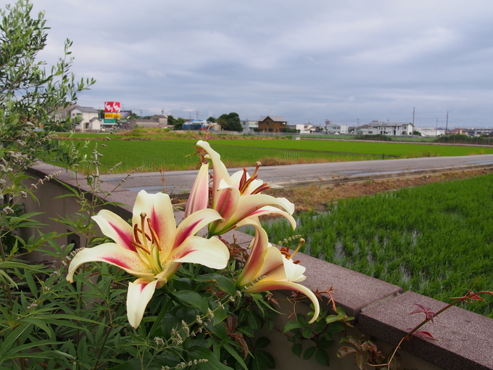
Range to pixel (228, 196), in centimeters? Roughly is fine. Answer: 64 cm
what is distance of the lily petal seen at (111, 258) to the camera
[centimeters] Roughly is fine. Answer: 60 cm
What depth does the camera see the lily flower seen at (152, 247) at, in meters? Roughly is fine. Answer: 0.62 m
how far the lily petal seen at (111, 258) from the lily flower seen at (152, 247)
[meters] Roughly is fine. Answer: 0.05 m
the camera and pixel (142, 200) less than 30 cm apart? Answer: no
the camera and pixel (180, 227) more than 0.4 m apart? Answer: yes
